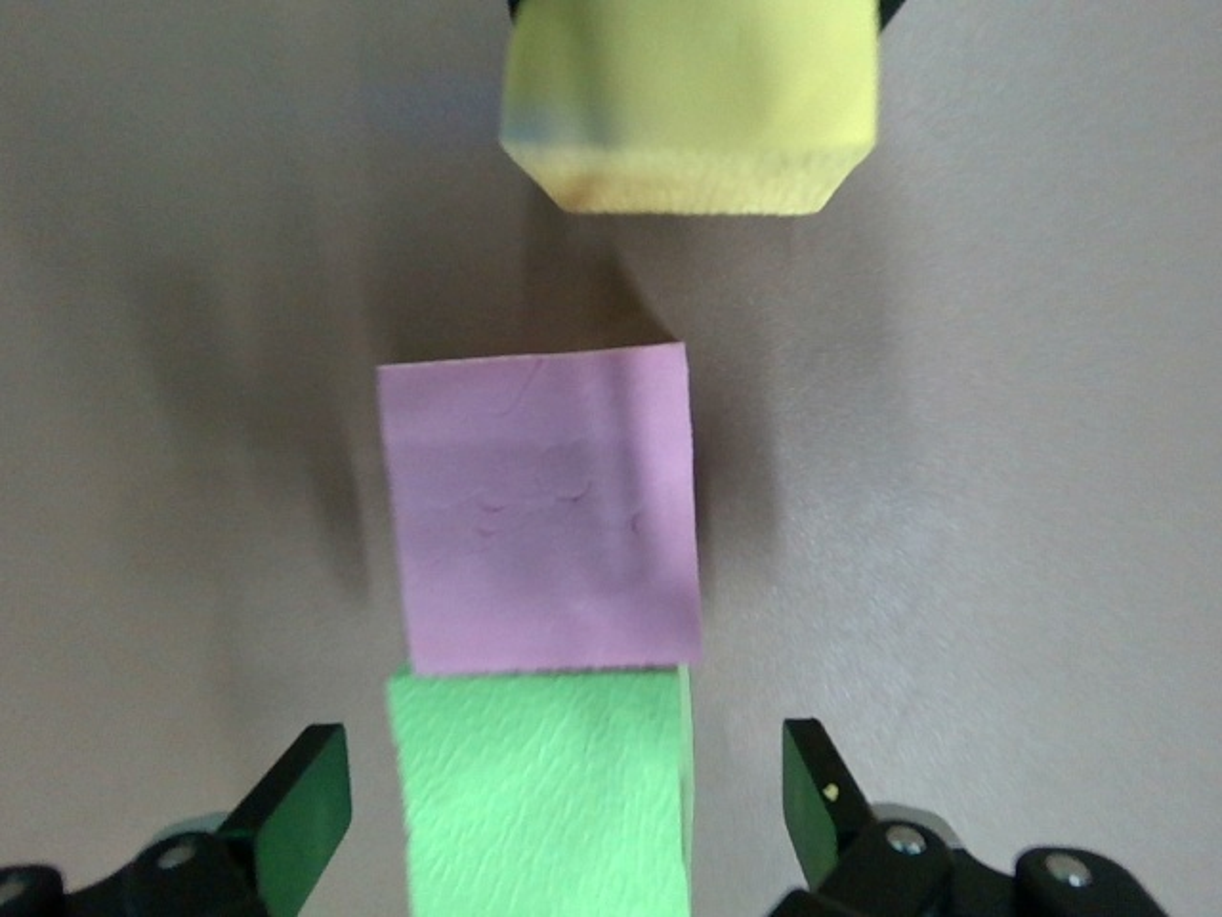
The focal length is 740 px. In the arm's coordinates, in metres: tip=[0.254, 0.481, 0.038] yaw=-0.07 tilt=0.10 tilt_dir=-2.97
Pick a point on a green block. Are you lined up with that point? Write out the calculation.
Green block: at (545, 782)
Where the gripper would land: (566, 730)
Offset right in the image ≈ -0.001 m
Offset up in the image ≈ 0.001 m
Image right, in the arm's axes = (cos(yaw), sin(yaw)) = (cos(-0.07), sin(-0.07)) = (0.998, -0.070)
Image up, in the arm's axes = (-sin(yaw), cos(yaw)) = (0.070, 0.998)
Move = offset right × image right + offset up × image up = -0.001 × (0.998, -0.070) + 0.001 × (0.070, 0.998) = (-0.001, 0.001) m
Goal = tip + move = (0.254, 0.481) + (-0.001, 0.001) = (0.253, 0.482) m
Length of the move = √((-0.001)² + 0.001²) = 0.001 m
Lined up (within 0.02 m)? 0.001 < 0.02, so yes
